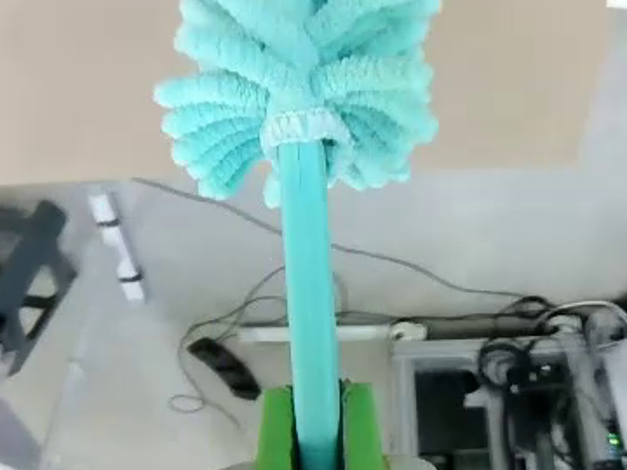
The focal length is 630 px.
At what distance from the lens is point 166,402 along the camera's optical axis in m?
2.356

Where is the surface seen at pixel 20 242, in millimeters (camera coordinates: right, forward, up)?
(-807, 1616, -21)

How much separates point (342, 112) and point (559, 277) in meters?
1.765

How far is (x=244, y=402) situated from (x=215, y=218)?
914 millimetres

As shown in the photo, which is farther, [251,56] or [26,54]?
[26,54]

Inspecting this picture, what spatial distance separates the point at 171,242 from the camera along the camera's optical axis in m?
1.763

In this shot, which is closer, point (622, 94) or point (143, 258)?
point (622, 94)

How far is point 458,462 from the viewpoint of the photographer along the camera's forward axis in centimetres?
165.0

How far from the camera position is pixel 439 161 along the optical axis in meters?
0.486

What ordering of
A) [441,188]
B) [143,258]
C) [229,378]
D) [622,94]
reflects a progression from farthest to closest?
1. [229,378]
2. [143,258]
3. [441,188]
4. [622,94]

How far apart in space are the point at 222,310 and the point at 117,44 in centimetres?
157.5

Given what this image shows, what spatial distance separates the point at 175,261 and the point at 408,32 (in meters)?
1.735

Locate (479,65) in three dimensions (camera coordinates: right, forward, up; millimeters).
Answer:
(118, 427, 120)

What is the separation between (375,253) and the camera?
1.730 meters

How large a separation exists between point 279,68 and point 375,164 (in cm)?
3.3

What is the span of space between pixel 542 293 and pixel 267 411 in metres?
1.801

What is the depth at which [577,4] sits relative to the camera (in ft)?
1.278

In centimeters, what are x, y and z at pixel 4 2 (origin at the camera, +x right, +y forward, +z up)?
(-22.1, 39.7, 16.9)

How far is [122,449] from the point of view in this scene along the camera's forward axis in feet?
8.778

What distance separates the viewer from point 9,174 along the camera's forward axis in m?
0.505

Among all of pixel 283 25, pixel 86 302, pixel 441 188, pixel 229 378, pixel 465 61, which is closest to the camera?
pixel 283 25

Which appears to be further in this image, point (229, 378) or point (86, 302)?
point (229, 378)

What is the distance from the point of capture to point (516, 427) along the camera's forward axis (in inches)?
65.55
